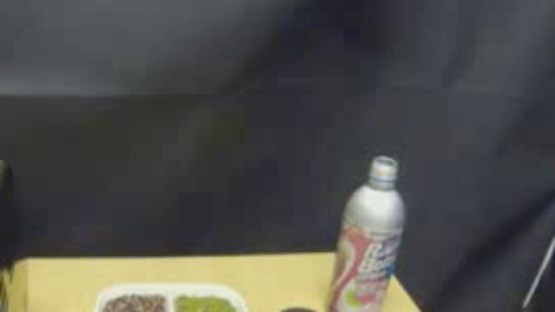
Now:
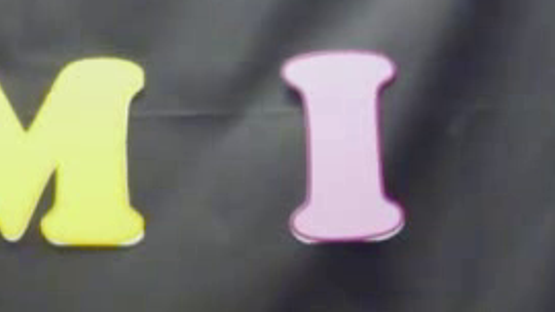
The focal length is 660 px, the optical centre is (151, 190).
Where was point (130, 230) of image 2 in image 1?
out of view
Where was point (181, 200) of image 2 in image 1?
out of view
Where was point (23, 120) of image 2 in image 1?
out of view
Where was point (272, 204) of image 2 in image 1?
out of view
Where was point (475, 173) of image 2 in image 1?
out of view
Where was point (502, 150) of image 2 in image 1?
out of view
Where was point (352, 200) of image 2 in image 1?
out of view
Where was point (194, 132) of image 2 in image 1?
out of view
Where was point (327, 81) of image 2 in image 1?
out of view
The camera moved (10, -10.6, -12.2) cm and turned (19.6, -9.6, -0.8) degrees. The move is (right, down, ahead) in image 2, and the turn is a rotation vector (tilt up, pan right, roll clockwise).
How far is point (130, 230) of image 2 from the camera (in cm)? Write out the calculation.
In image 1: out of view, so can't triangulate
Depth ~ 91.6 cm
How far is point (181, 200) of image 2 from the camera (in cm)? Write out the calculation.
In image 1: out of view, so can't triangulate
Depth ~ 90.5 cm
